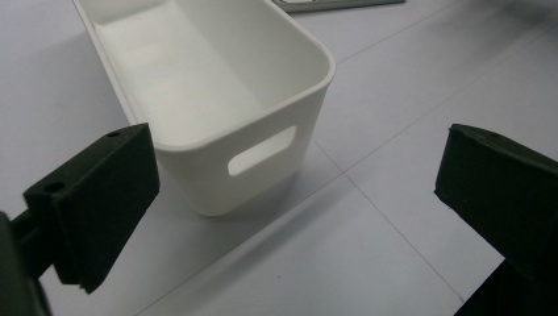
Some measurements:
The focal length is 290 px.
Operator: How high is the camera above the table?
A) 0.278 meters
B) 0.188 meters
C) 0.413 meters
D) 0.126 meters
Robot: B
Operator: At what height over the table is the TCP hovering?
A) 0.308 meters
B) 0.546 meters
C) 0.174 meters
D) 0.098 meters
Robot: D
